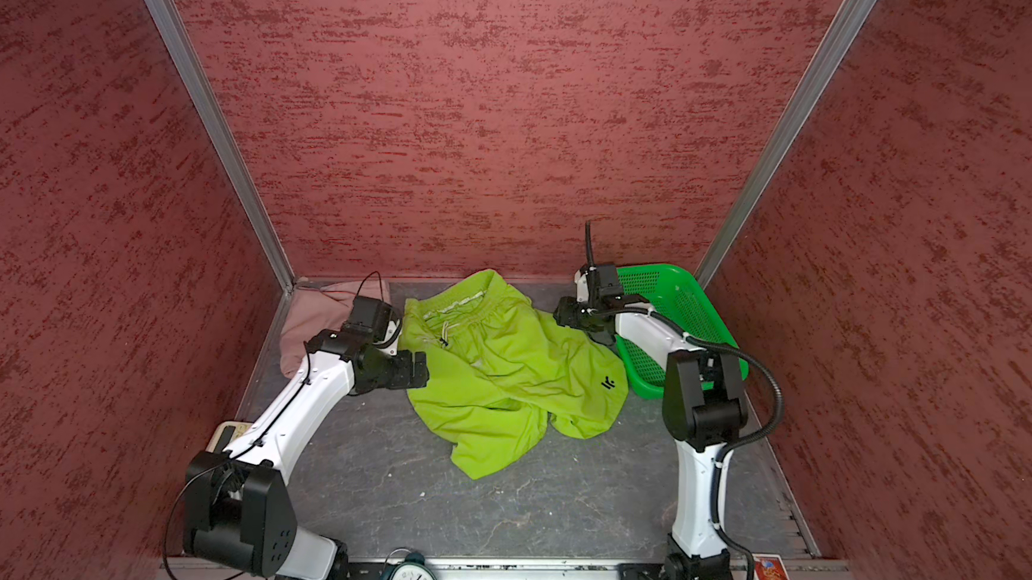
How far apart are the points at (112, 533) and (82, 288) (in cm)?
38.1
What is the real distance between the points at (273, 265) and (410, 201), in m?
0.443
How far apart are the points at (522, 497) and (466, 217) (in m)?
0.666
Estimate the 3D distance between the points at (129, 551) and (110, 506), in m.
0.099
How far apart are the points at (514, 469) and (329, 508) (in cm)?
37.4
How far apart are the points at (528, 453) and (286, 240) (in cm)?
83.5
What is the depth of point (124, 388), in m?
0.689
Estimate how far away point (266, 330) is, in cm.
118.1
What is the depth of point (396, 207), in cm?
107.4
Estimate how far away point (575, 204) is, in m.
1.066
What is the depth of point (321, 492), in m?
0.861
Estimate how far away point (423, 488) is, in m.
0.871
